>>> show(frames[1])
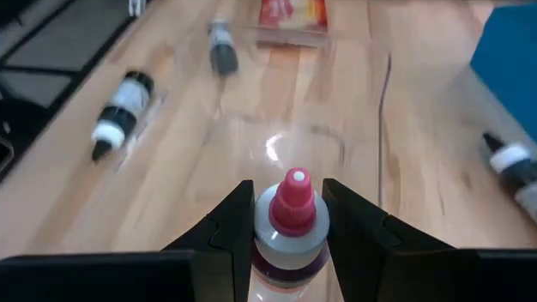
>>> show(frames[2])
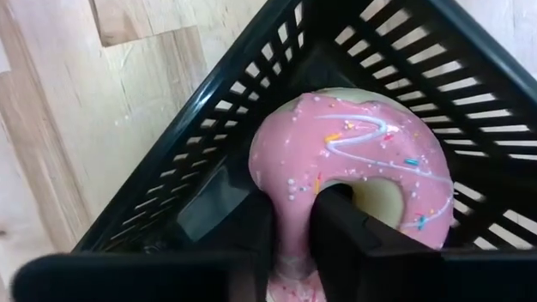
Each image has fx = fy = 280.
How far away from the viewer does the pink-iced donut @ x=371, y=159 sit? approximately 3.4 inches
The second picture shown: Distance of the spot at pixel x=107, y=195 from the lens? approximately 5.3 inches
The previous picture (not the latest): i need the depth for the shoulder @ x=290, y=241 approximately 3.3 inches
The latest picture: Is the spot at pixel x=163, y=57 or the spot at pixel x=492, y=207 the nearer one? the spot at pixel x=492, y=207
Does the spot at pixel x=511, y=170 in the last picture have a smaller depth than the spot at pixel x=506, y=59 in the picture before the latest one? yep
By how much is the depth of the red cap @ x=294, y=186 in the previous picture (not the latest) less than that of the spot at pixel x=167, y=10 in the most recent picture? 1.7 inches
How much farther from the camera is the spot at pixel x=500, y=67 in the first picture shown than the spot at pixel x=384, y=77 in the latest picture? 8.0 inches
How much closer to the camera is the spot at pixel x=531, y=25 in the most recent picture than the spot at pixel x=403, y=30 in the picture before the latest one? 11.6 inches
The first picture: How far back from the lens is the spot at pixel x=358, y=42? approximately 15.6 inches
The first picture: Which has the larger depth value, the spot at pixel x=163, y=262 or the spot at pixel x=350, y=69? the spot at pixel x=350, y=69
